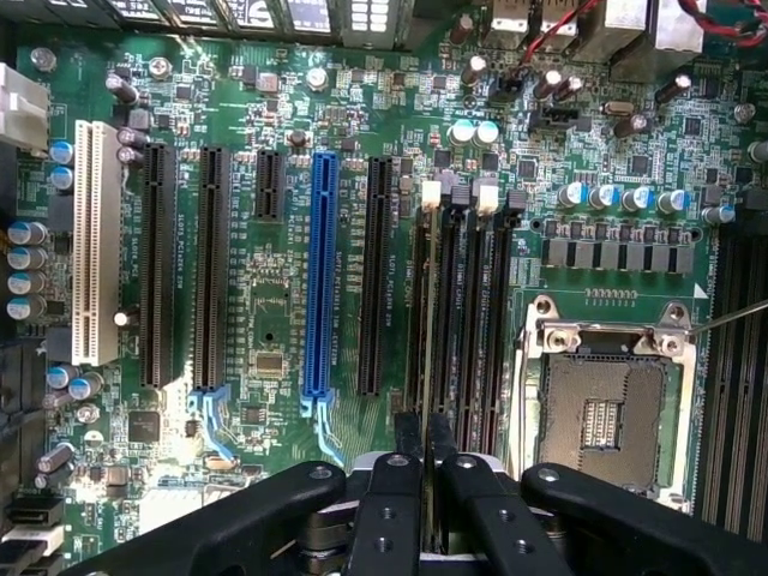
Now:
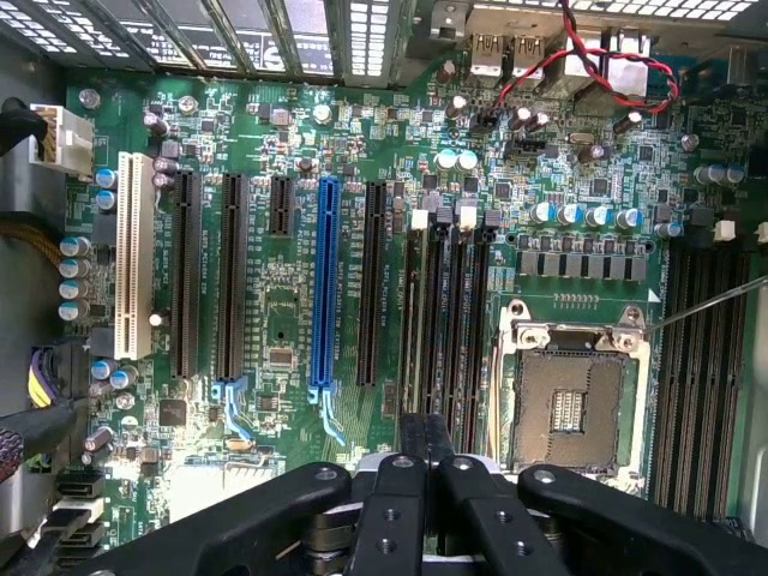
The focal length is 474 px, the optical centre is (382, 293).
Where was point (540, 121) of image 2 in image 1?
[572, 86]
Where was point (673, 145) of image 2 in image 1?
[724, 117]
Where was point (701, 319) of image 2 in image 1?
[756, 320]
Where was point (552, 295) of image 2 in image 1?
[584, 291]
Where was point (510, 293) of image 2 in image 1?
[535, 288]
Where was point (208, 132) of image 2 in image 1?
[184, 100]
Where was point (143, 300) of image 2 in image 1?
[106, 296]
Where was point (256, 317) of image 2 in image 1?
[240, 316]
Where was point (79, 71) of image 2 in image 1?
[32, 27]
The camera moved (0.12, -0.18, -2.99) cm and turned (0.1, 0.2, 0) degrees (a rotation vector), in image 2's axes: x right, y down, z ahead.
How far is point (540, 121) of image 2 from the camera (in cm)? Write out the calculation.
Match in image 1: (572, 86)
Lens distortion: small
Corrected for the turn = (572, 86) rotated by (-0.1, -0.2, 0) degrees = (570, 87)
Parallax in y = 87 - 121 = -34 px
Pixels from centre = 87 - 293 = -206 px
Depth = (focal length * move down - pixels from centre * move ahead) / parallax = (474 * (-0.18) - (-206) * (-2.99)) / (-34) = (-85.32 - 615.94) / (-34) = -701.26 / (-34) = 20.6 cm
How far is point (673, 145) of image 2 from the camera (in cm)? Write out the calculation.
Match in image 1: (724, 117)
Lens distortion: small
Corrected for the turn = (724, 117) rotated by (-0.1, -0.2, 0) degrees = (721, 118)
Parallax in x = 721 - 673 = 48 px
Pixels from centre = 721 - 382 = 339 px
Depth = (focal length * move right - pixels from centre * move ahead) / parallax = (474 * 0.12 - 339 * (-2.99)) / 48 = (56.88 - (-1013.61)) / 48 = 1070.49 / 48 = 22.3 cm
